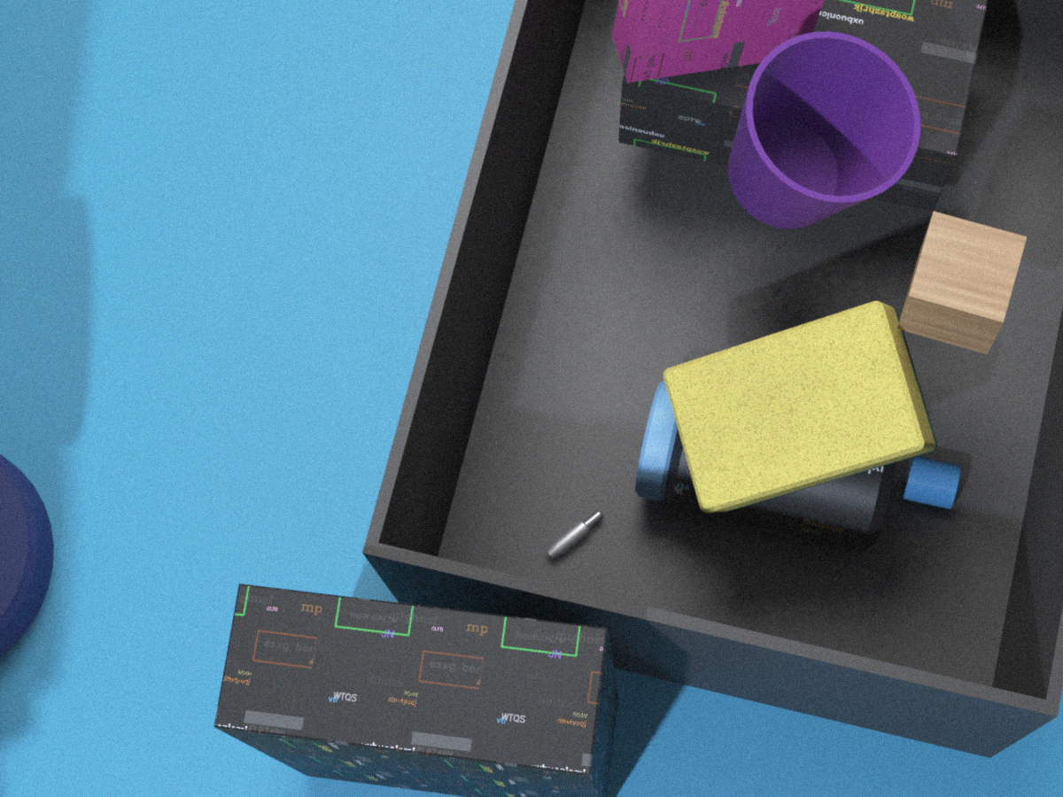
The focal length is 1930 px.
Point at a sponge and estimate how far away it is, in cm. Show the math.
Location: (800, 408)
Edges: (682, 442), (915, 372)
Span in pixels = sqrt((915 - 682)^2 + (442 - 372)^2) = 243 px
Physical span ≈ 11.3 cm
Distance = focal length * physical span / span in pixels = 1930 * 11.3 / 243 = 89.7 cm
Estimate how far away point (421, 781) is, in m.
0.908
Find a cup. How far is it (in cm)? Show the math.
Location: (821, 129)
Edges: (728, 164), (908, 83)
Span in pixels = sqrt((908 - 728)^2 + (164 - 83)^2) = 197 px
Physical span ≈ 9.1 cm
Distance = focal length * physical span / span in pixels = 1930 * 9.1 / 197 = 89.2 cm
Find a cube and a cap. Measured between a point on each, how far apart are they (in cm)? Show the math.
Cube: at (962, 282), depth ≈ 85.8 cm
Cap: at (931, 482), depth ≈ 97.3 cm
Gap across the image ≈ 9.4 cm
Depth gap = 97.3 - 85.8 = 11.5 cm
Straight-line distance = sqrt(gap across the image^2 + depth gap^2) = sqrt(9.4^2 + 11.5^2) = 14.9 cm
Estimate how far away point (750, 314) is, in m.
1.028
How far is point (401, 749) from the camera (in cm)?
76.4
